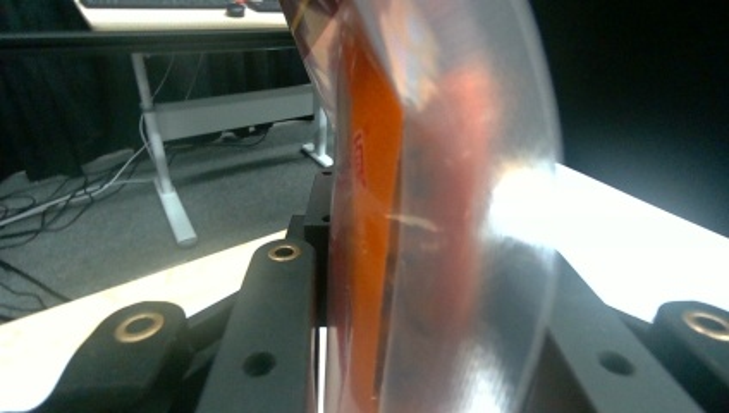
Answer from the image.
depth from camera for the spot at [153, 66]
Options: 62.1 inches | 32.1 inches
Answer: 62.1 inches
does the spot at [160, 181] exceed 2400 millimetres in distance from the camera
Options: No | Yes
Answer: No
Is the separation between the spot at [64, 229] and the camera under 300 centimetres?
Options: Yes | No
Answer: Yes
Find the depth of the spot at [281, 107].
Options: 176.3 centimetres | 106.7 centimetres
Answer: 176.3 centimetres
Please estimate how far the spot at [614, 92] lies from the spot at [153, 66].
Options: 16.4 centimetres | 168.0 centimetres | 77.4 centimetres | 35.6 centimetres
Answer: 168.0 centimetres
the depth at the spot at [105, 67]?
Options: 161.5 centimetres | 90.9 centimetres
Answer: 161.5 centimetres
